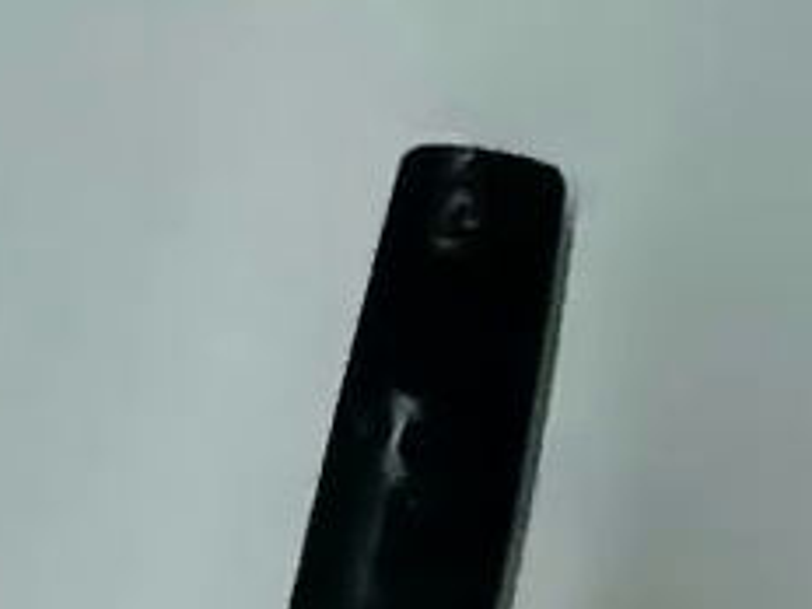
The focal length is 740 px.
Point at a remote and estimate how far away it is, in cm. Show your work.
Pixel: (414, 516)
Opposite edges: (316, 495), (524, 541)
Size in the image = √((524 - 316)² + (541 - 495)²) = 213 px
Actual size ≈ 4.1 cm
Distance = focal length · actual size / size in the image = 740 · 4.1 / 213 = 14.2 cm
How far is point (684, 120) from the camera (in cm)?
17.4
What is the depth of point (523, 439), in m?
0.14
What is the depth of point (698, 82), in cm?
17.8
